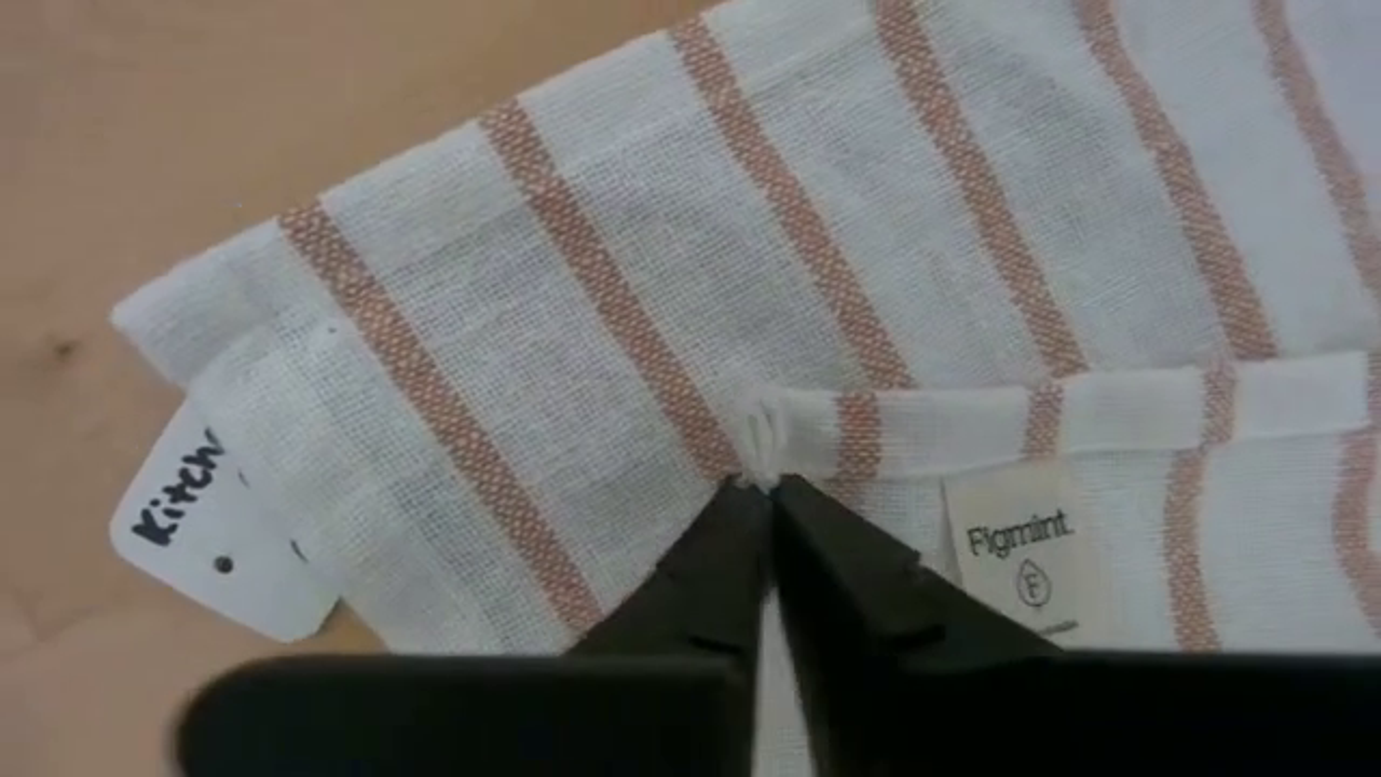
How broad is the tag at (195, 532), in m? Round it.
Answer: 0.02 m
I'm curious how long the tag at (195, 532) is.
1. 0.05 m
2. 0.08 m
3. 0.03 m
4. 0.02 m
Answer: 3.
